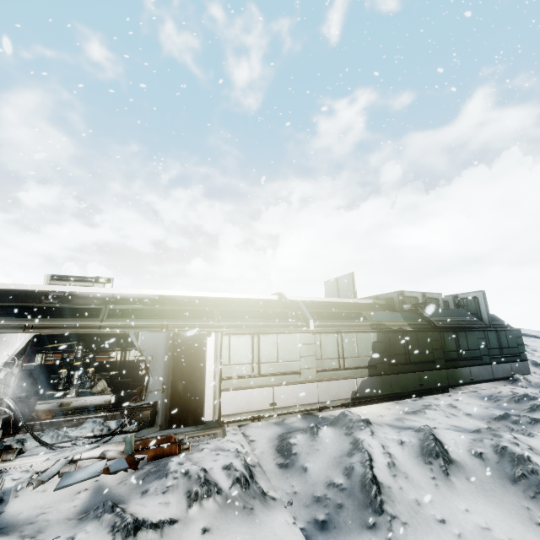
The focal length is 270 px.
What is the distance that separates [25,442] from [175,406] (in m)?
3.63

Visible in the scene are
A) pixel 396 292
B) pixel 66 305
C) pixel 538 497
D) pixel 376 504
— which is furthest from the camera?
pixel 396 292

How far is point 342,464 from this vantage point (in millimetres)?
6141

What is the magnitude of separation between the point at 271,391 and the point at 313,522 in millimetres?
4337

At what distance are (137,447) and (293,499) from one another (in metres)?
3.92

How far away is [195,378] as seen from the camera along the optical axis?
852cm

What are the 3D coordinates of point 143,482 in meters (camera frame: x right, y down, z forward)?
(-2.46, 4.11, 5.23)

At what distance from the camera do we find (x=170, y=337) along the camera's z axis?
8.32 metres

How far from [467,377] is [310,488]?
11.6 m

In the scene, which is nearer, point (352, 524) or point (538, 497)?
point (352, 524)

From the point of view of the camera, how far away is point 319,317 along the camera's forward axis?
1728 centimetres

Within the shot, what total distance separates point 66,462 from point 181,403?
2979 millimetres

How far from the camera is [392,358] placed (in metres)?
11.7

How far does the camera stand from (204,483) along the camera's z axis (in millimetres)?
4910

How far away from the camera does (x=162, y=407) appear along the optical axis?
776 cm

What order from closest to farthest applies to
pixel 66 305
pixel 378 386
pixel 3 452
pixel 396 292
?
pixel 3 452
pixel 66 305
pixel 378 386
pixel 396 292

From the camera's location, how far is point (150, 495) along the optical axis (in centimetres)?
473

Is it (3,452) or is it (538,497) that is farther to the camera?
(3,452)

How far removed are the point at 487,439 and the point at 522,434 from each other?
1.46 m

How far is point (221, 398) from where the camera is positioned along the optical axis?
8555 mm

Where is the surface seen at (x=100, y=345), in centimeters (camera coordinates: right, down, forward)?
(-914, 408, 1459)

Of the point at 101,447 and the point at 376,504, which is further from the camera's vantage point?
the point at 101,447

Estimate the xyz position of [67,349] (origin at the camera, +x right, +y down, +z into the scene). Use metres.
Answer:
(-10.47, 4.13, 13.99)
